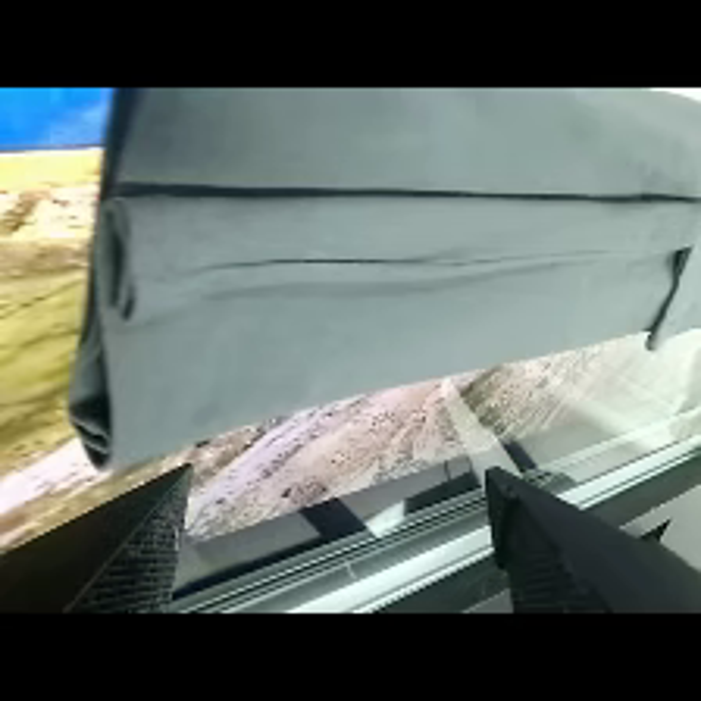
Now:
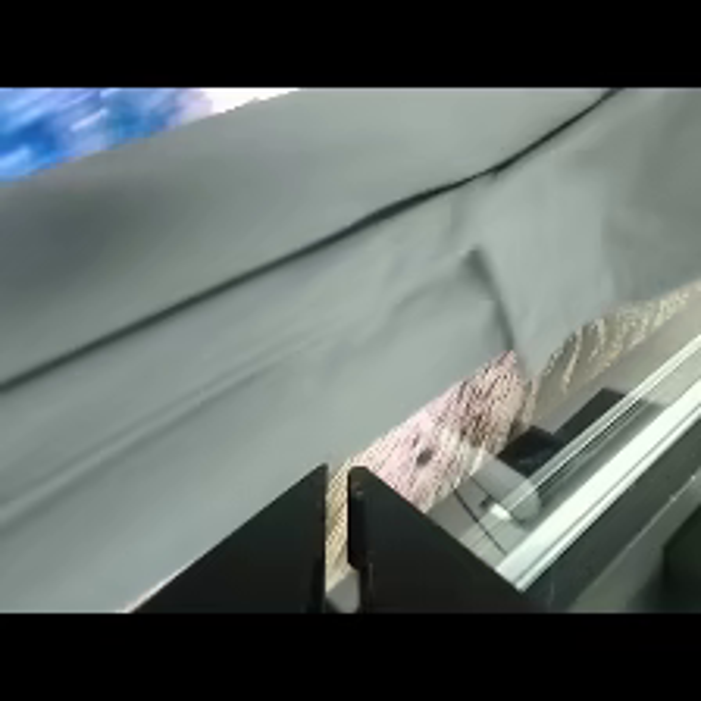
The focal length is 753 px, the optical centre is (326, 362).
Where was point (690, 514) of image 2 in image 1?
[639, 531]
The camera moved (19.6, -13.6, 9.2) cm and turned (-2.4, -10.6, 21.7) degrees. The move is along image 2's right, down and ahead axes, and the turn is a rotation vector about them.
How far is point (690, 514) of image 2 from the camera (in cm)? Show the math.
Match in image 1: (639, 531)
Lens distortion: small
Corrected for the turn = (639, 531) rotated by (2.4, 10.6, -21.7) degrees = (853, 347)
Parallax in y = 347 - 514 = -167 px
Pixels from centre = 347 - 362 = -15 px
Depth = (focal length * move down - pixels from centre * move ahead) / parallax = (753 * (-13.6) - (-15) * 9.2) / (-167) = (-10240.8 - (-138)) / (-167) = -10102.8 / (-167) = 60.5 cm
